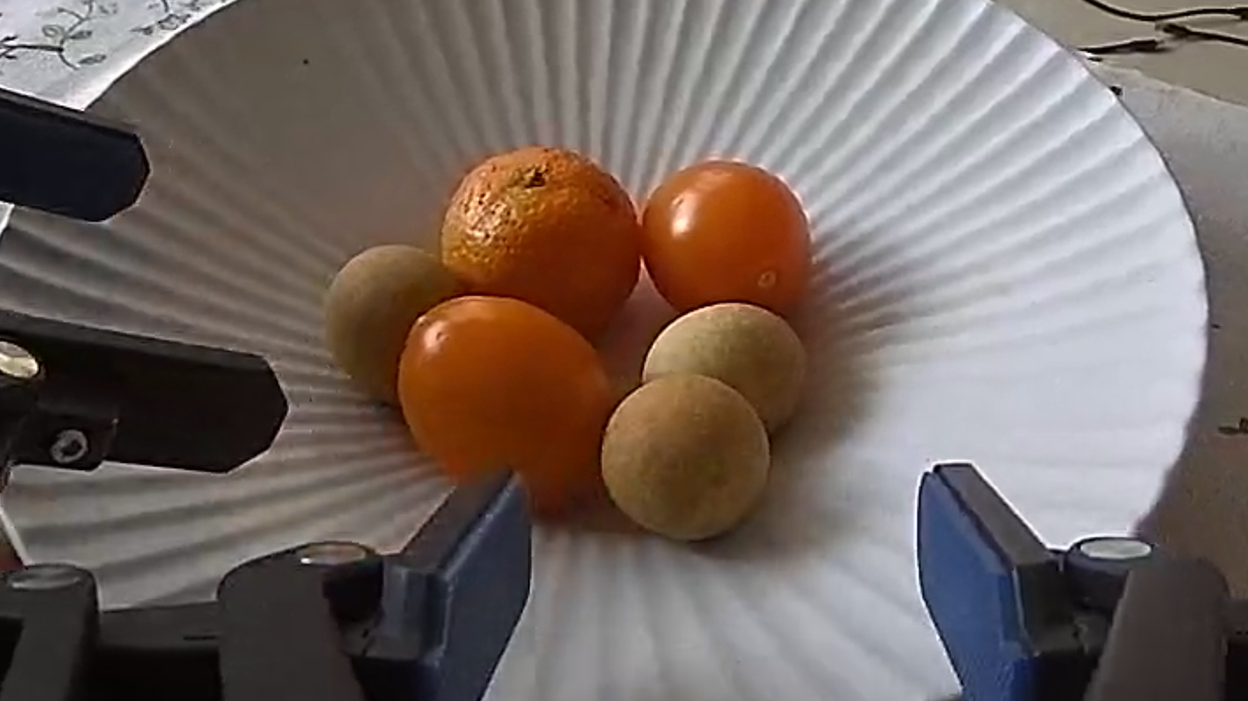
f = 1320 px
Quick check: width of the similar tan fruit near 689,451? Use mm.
It's about 25 millimeters across.
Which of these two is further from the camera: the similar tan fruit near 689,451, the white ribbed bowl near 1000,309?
The white ribbed bowl is further away.
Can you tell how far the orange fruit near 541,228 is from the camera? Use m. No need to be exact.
The orange fruit near 541,228 sits about 0.22 meters away.
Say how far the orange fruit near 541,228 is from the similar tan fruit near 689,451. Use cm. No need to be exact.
Around 5 centimeters, point to point.
